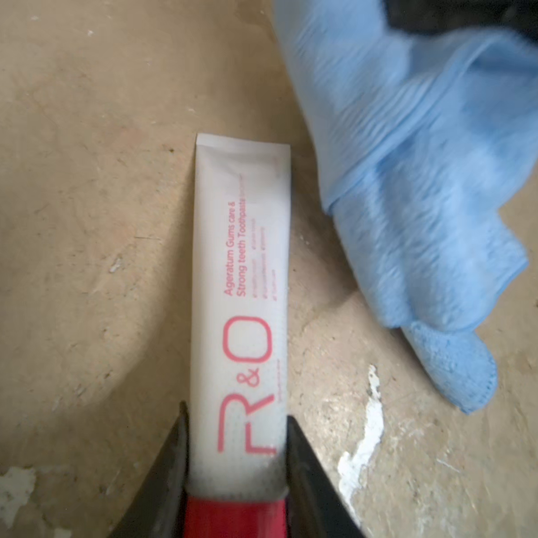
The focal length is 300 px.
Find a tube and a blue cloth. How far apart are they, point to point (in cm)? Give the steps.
Tube: at (237, 467), depth ≈ 7.5 cm
Blue cloth: at (428, 113), depth ≈ 8.9 cm
Difference across the image ≈ 10.5 cm
Depth difference = 8.9 − 7.5 = 1.4 cm
Total distance = √(difference across the image² + depth difference²) = √(10.5² + 1.4²) = 10.6 cm
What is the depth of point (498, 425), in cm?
14.5
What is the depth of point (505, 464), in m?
0.140
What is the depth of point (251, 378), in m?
0.085
